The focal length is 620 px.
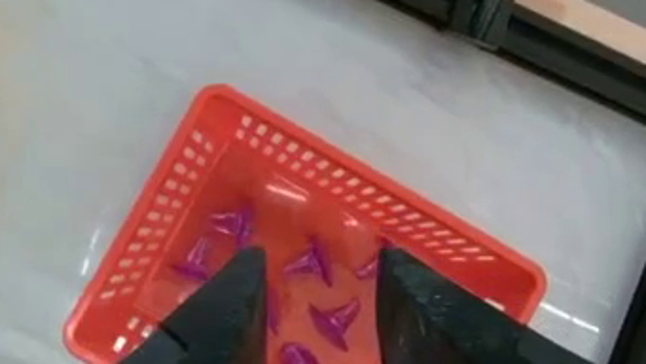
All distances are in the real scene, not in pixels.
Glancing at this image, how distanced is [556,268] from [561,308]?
1.9cm

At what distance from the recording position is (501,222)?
0.994 ft

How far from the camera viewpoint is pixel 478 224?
0.989 ft

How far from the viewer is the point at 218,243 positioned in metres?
0.277

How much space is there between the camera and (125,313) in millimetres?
258

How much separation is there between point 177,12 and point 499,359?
24.6 centimetres

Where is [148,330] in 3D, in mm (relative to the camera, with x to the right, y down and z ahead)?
(-77, 65, 265)

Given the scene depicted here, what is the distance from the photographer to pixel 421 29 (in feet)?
0.972

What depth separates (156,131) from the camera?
0.907 feet

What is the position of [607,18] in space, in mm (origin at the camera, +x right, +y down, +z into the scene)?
(138, -80, 311)

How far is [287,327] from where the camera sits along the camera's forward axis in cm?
28.2

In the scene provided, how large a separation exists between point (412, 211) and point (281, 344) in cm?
8.9

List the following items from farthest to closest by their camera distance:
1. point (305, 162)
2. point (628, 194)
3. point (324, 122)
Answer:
1. point (628, 194)
2. point (324, 122)
3. point (305, 162)

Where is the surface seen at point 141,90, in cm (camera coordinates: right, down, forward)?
(-8.3, -4.2, 27.6)

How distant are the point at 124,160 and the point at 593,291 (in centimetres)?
23.3

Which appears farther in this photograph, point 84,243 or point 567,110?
point 567,110

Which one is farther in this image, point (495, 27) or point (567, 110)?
point (567, 110)

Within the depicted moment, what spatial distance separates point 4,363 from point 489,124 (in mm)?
249

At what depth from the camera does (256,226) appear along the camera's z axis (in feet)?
0.920

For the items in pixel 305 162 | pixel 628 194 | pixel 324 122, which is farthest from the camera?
pixel 628 194

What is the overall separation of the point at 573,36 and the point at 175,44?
18.1 centimetres

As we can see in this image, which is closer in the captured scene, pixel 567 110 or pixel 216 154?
pixel 216 154

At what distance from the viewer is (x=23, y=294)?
0.871 feet
